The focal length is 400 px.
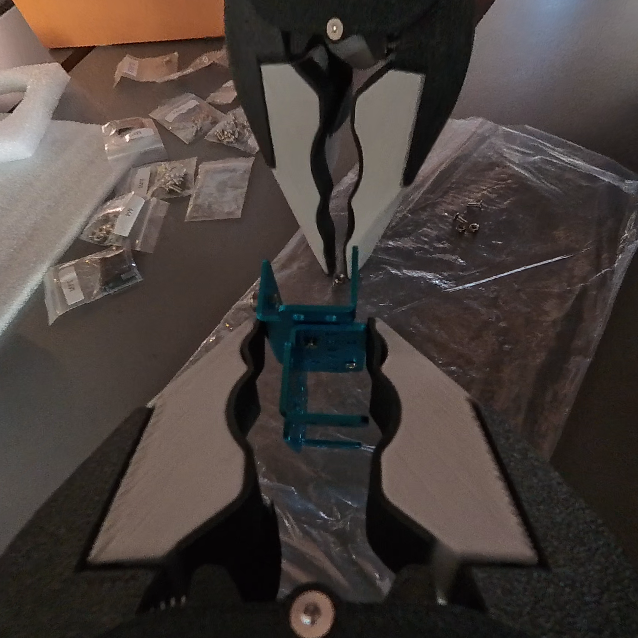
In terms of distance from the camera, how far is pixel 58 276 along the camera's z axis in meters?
0.258

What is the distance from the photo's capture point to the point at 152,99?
14.23 inches

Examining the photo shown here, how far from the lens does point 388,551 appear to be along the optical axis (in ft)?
0.229

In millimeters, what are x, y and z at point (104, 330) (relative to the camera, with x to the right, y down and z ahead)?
(-126, 8, 233)

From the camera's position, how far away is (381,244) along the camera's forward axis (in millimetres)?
242

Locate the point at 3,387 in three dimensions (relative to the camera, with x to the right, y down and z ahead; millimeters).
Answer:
(-178, 40, 220)

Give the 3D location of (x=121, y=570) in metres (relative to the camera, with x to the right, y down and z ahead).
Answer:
(-0.030, 0.039, 0.057)

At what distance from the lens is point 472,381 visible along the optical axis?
18.9 cm

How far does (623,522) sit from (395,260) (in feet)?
0.531

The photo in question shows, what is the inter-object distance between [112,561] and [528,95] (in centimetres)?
36.0

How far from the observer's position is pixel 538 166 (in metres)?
0.262

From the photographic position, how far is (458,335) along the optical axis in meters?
0.203

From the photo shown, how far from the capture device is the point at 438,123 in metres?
0.160

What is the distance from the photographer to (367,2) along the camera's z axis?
0.142m
